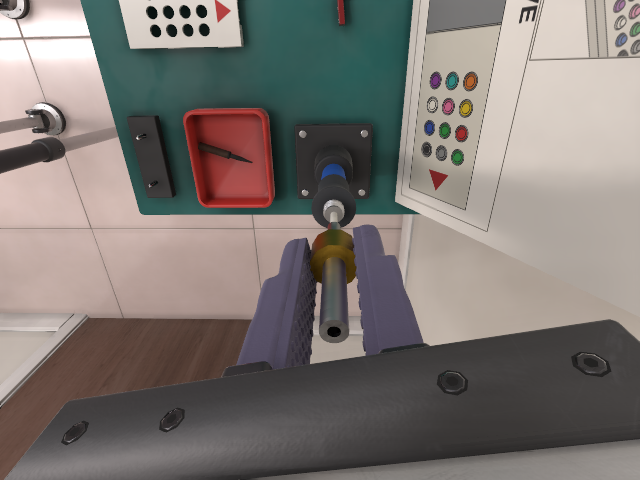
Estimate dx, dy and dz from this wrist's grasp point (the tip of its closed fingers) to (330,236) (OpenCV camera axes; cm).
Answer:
(-0.2, -0.7, -1.0)

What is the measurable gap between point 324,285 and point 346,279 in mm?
11

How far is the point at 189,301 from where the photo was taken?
4.515ft

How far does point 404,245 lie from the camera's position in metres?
1.151

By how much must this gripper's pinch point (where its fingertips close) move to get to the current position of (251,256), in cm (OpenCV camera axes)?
(-26.5, 5.7, 111.7)

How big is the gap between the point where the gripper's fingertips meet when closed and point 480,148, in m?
0.130

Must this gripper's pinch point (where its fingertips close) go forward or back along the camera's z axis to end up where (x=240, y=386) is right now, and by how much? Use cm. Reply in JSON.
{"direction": "back", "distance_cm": 8.7}

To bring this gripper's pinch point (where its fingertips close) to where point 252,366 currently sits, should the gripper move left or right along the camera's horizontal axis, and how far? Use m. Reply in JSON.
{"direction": "left", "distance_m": 0.023}

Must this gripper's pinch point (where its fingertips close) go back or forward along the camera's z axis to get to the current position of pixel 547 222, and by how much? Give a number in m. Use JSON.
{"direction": "forward", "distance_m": 0.035}

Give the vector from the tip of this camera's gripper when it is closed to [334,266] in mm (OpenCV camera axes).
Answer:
(-1, 5, -21)

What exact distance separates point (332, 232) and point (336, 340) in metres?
0.053

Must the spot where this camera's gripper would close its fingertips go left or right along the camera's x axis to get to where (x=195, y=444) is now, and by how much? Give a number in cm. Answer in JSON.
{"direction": "left", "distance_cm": 2.7}

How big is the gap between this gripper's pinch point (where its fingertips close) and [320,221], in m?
0.049

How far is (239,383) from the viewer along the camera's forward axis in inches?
2.59

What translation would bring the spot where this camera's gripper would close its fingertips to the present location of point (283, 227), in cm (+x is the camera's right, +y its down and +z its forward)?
(-13.8, -5.0, 105.7)

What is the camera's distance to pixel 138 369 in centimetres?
117.2

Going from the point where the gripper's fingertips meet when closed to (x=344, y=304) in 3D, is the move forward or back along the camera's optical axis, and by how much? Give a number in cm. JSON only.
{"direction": "back", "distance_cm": 4.0}

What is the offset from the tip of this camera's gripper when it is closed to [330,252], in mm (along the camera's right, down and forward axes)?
(-2, 0, -15)

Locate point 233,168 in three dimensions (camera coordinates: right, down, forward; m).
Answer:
(-0.076, -0.063, 0.294)
